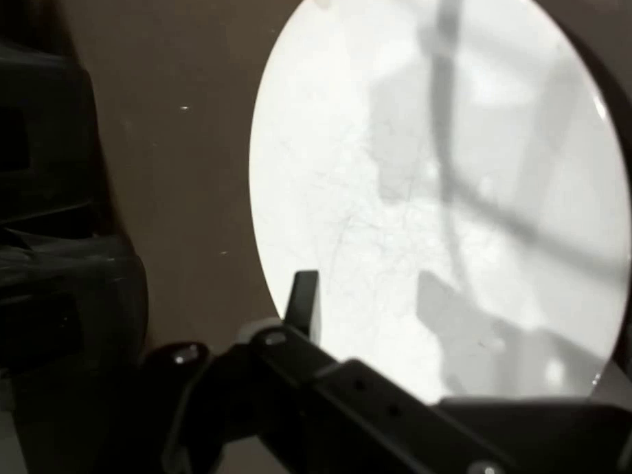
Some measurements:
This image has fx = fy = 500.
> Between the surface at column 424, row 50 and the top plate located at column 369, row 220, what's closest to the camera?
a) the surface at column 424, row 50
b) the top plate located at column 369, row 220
a)
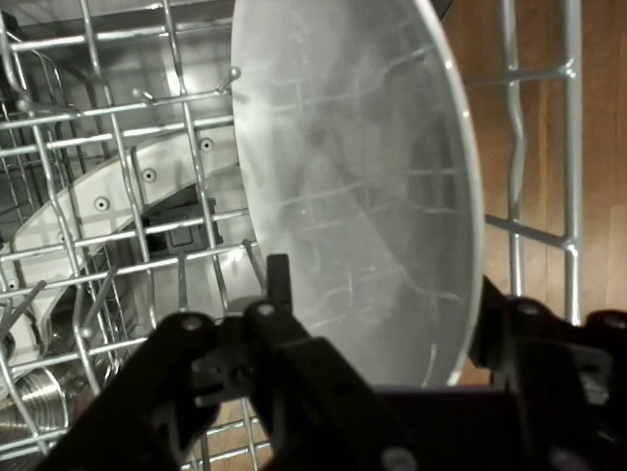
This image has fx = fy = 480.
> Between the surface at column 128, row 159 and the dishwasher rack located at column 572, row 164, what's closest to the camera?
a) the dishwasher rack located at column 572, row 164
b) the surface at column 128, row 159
a)
